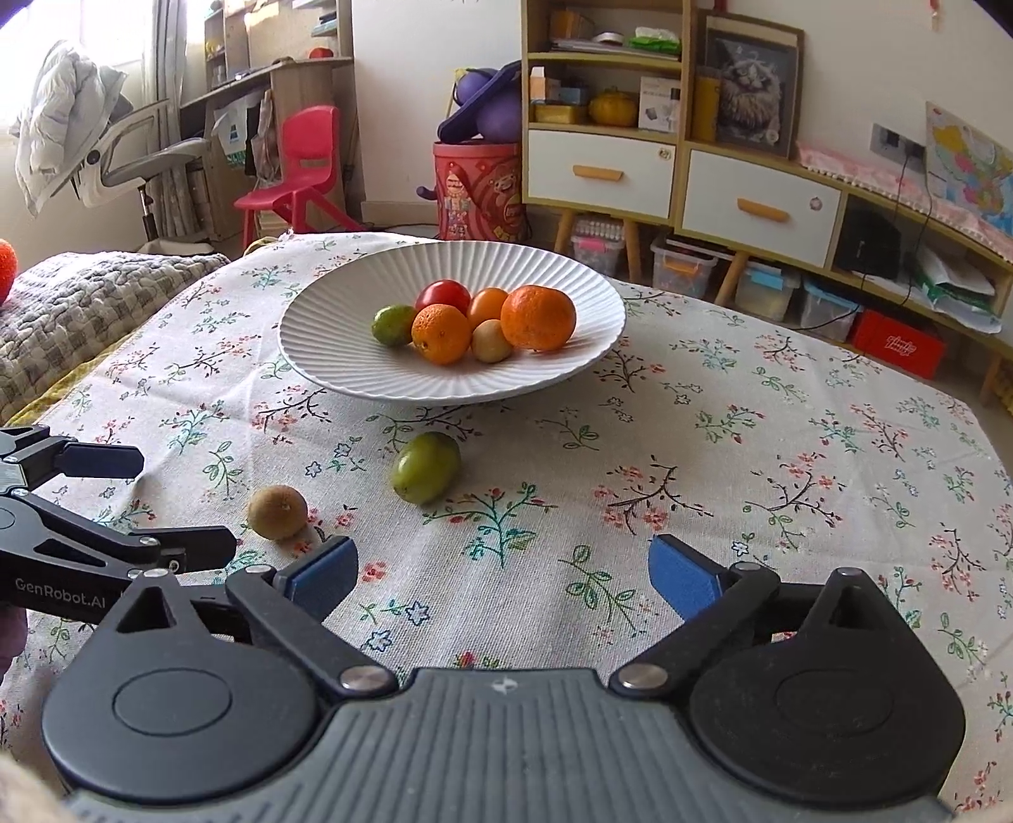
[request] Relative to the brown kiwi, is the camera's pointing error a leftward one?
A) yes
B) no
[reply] B) no
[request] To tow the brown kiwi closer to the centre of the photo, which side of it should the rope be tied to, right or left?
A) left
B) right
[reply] B) right
